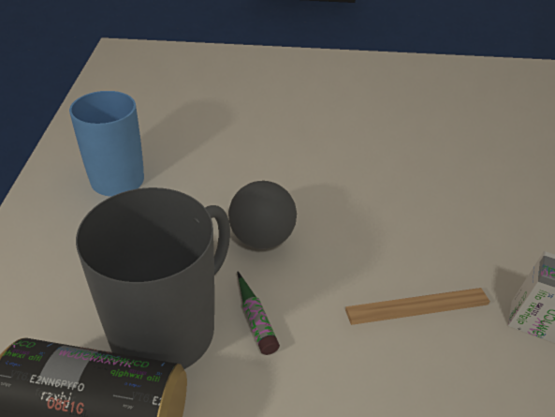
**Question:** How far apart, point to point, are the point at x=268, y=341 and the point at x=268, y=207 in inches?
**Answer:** Approximately 4.8 in.

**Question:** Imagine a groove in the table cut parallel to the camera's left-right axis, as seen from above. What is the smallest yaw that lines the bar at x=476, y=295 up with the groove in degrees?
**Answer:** Approximately 13 deg.

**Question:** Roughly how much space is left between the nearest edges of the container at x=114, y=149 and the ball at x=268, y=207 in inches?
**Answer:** Approximately 4.8 in.

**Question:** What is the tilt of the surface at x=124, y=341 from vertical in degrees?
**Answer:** Approximately 1 deg.

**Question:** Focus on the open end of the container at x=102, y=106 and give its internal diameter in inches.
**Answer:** Approximately 2.4 in.

